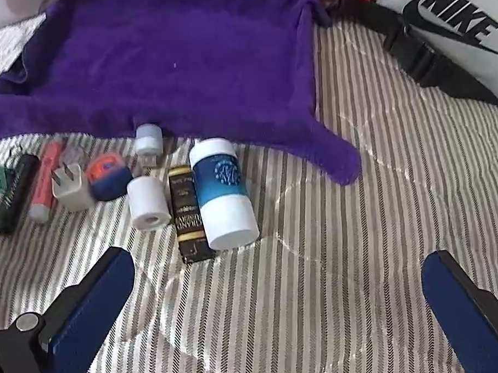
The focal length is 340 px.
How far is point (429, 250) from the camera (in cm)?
24.2
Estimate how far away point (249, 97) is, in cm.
31.1
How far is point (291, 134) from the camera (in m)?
0.263
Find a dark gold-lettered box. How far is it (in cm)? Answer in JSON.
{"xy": [188, 220], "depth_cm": 23.5}
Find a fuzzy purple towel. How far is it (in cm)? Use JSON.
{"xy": [173, 61], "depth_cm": 33.5}
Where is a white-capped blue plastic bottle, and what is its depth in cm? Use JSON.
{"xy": [222, 192], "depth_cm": 22.4}
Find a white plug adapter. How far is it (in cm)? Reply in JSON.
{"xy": [70, 190], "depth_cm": 22.2}
